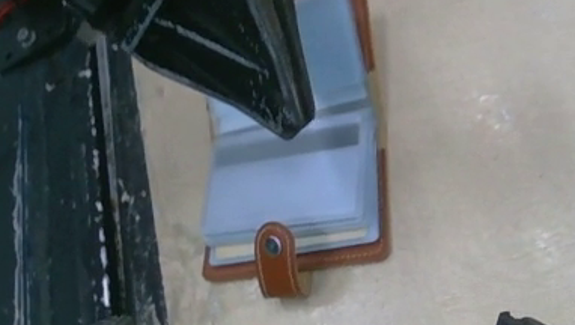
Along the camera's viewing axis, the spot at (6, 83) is 508 millimeters out.
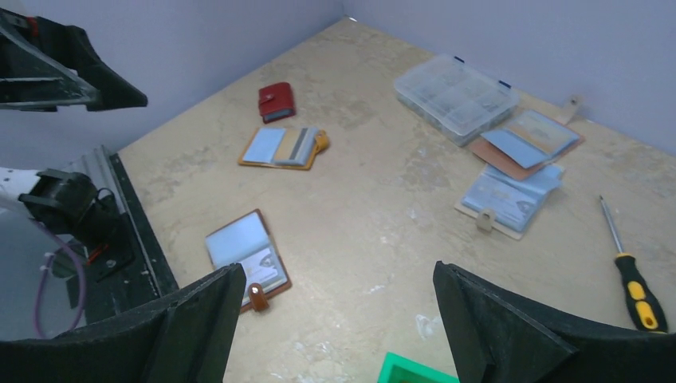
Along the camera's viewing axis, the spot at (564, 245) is 470 millimeters out.
